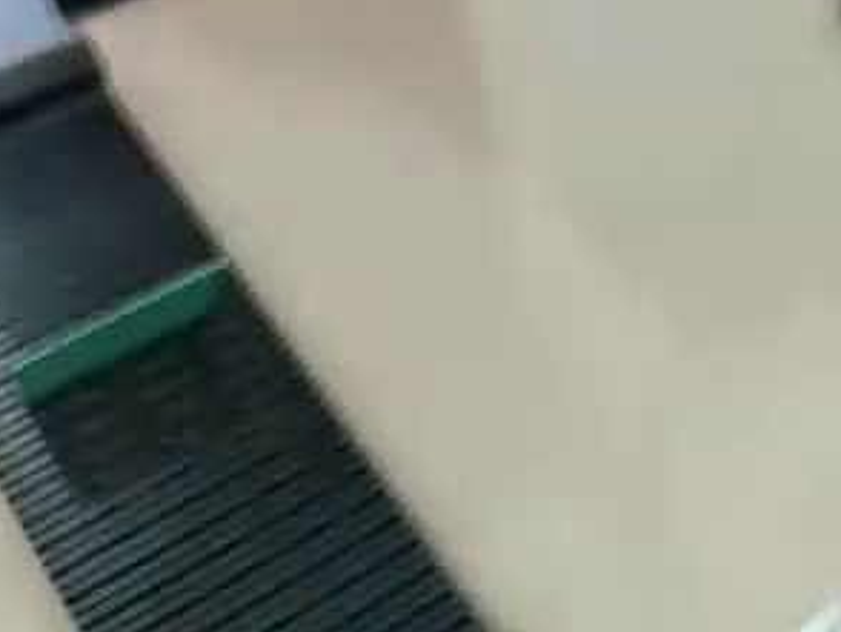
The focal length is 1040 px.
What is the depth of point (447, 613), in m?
0.511
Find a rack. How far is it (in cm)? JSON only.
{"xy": [258, 607], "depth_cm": 50.5}
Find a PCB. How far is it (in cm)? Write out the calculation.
Pixel: (127, 327)
Edges: (15, 384), (227, 277)
Size in the image = sqrt((227 - 15)^2 + (384 - 277)^2) = 237 px
True size: about 12.8 cm
Distance = focal length * true size / size in the image = 1040 * 12.8 / 237 = 56.2 cm
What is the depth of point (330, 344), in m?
0.594
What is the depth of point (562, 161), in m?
0.670
